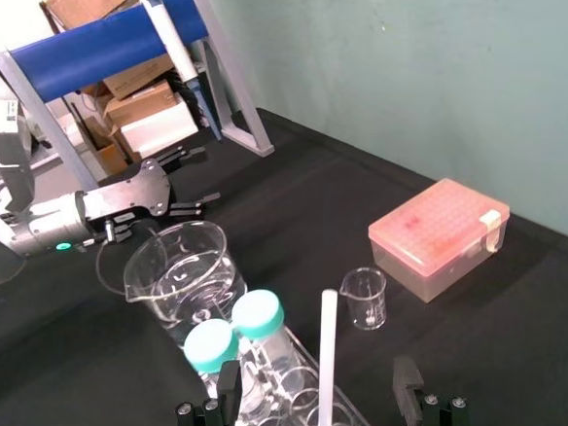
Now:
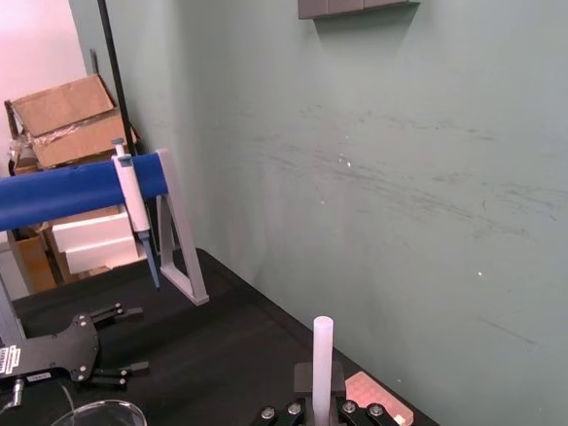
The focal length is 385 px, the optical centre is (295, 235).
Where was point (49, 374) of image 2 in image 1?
[132, 215]
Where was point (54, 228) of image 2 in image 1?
[123, 129]
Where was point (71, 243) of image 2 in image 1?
[141, 140]
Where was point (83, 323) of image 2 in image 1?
[151, 167]
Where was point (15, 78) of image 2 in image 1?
out of view
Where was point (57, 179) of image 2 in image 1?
[93, 32]
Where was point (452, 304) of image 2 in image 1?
[551, 112]
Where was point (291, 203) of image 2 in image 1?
[347, 41]
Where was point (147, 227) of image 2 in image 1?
[195, 75]
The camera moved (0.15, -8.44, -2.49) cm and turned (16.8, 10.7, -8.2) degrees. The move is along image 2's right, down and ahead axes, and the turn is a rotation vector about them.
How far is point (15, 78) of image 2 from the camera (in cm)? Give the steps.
Same point in image 1: out of view, so can't triangulate
Depth ≈ 209.2 cm
